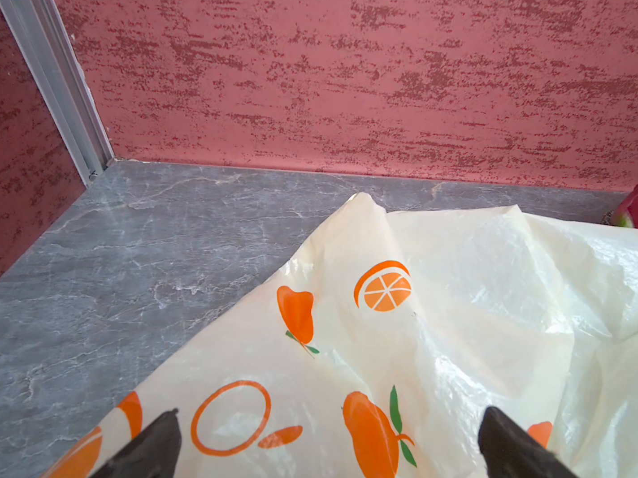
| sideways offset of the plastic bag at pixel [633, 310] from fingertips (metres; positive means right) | 0.196 |
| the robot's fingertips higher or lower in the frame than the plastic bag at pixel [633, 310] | lower |
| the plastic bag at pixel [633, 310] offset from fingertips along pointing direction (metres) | 0.095 |
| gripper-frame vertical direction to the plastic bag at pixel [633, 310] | down |
